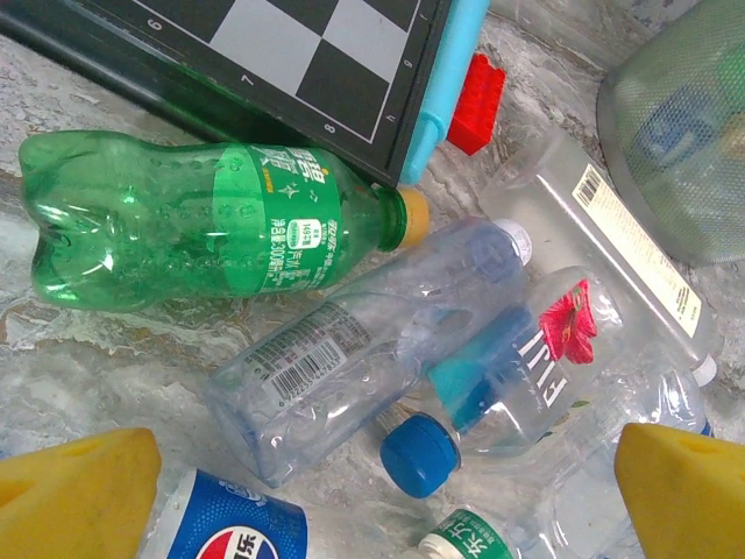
<question>What's your best estimate of how long the green plastic bottle at (x=198, y=227) is? Use centimeters. Leave out the unit.</question>
<answer>15.3</answer>
<question>Let me know whether the green plastic bottle at (x=198, y=227) exceeds 10 centimeters in width.</question>
<answer>No.</answer>
<question>Distance of the green plastic bottle at (x=198, y=227) from the lens? Use centimeters. Leave out the unit.</question>
<answer>15.0</answer>
